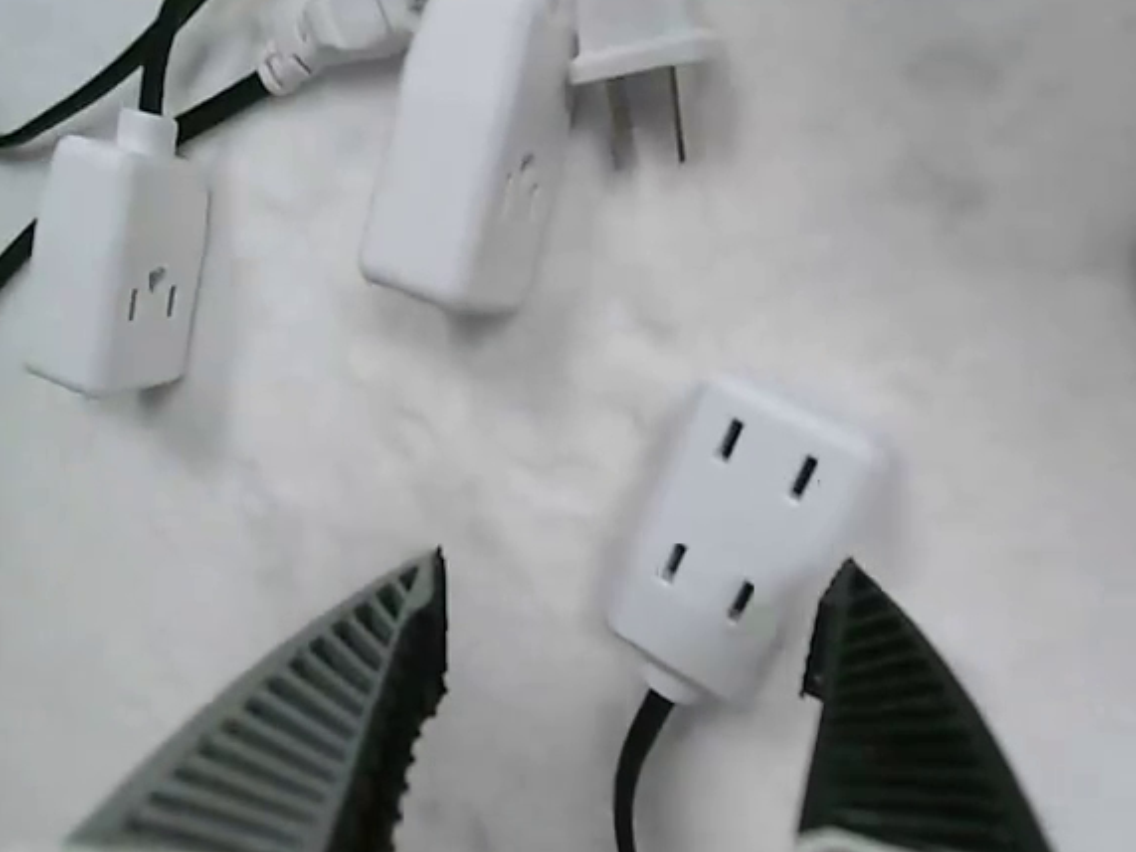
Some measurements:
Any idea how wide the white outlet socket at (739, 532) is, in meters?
0.028 meters.
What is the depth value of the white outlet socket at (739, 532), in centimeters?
14.5 centimeters.
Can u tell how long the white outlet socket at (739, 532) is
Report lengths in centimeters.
4.9 centimeters.
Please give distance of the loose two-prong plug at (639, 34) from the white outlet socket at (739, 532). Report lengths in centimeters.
7.8 centimeters.
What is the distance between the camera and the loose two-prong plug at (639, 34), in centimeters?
13.7 centimeters.
